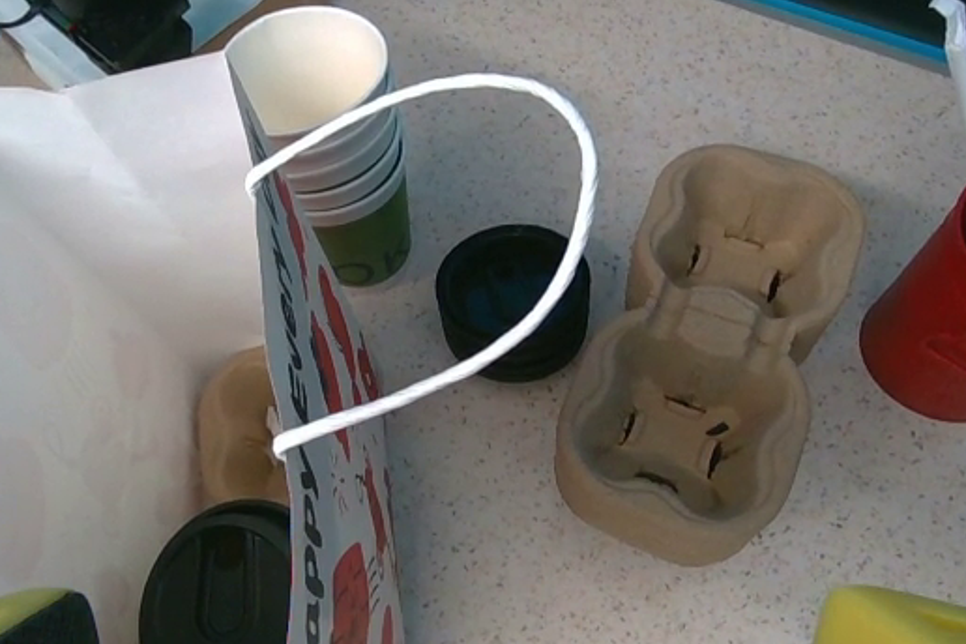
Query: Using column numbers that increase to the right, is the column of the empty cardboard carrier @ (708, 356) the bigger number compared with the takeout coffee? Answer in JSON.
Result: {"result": "yes"}
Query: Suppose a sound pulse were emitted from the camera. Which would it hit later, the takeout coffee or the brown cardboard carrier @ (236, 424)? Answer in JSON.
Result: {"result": "the brown cardboard carrier"}
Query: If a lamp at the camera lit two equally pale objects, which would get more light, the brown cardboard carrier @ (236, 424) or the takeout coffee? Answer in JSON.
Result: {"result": "the takeout coffee"}
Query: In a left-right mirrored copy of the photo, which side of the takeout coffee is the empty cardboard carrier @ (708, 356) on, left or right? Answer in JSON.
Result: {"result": "left"}
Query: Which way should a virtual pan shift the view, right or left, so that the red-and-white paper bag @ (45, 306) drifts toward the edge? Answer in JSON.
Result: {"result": "right"}
